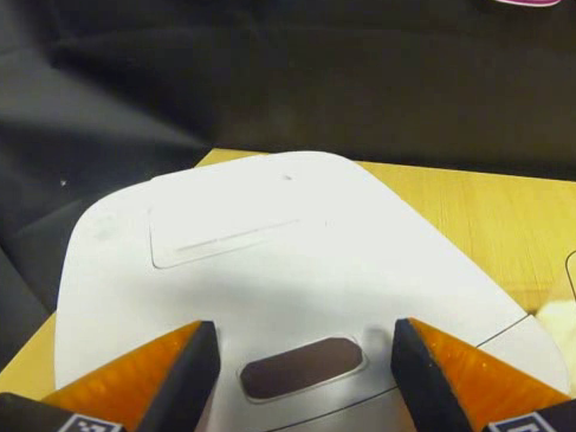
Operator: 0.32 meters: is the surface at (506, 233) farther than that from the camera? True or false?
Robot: True.
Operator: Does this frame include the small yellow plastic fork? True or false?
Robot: False.
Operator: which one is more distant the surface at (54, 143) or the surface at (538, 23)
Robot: surface at (54, 143)
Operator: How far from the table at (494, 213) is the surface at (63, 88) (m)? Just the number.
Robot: 0.807
